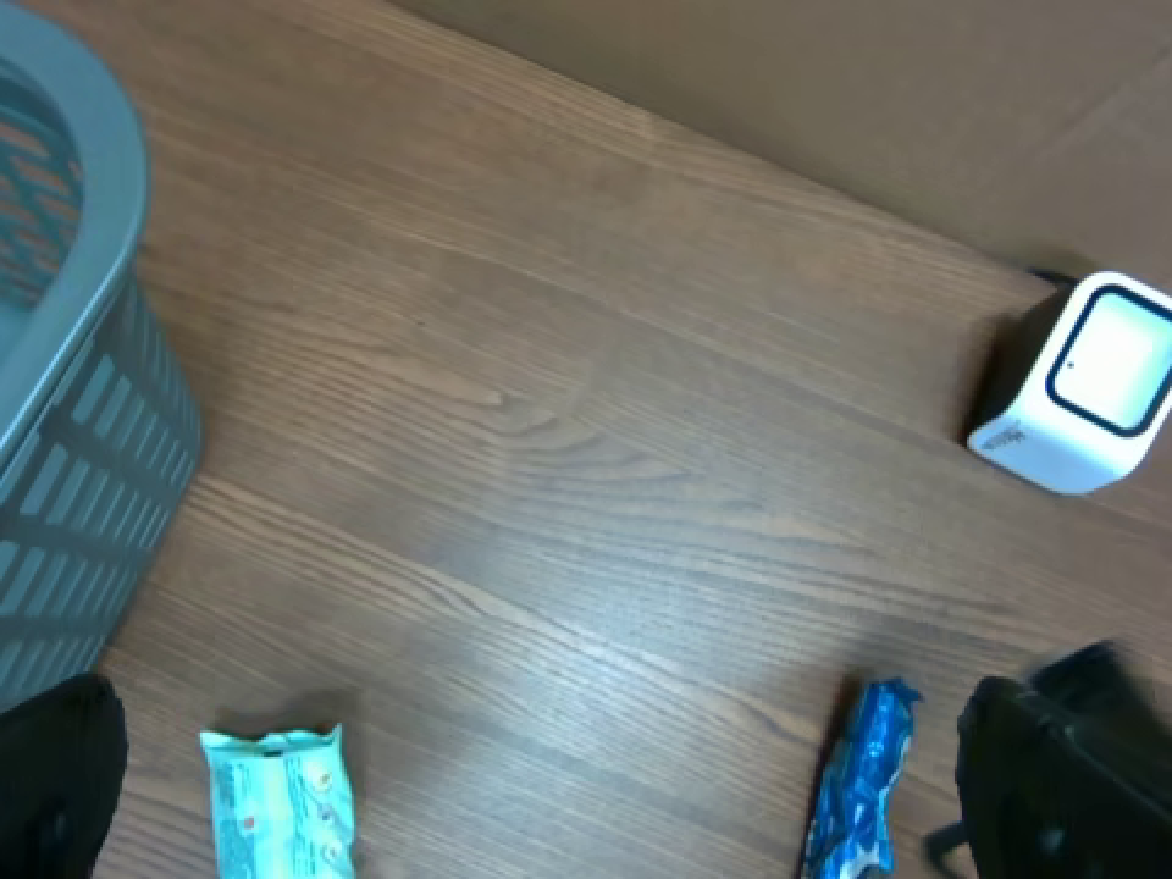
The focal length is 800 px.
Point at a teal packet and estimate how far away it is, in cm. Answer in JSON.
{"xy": [279, 777], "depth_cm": 41.1}
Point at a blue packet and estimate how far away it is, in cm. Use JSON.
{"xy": [860, 784], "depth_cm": 45.1}
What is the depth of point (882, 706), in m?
0.469
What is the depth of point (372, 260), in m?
0.535
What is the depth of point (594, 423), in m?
0.523
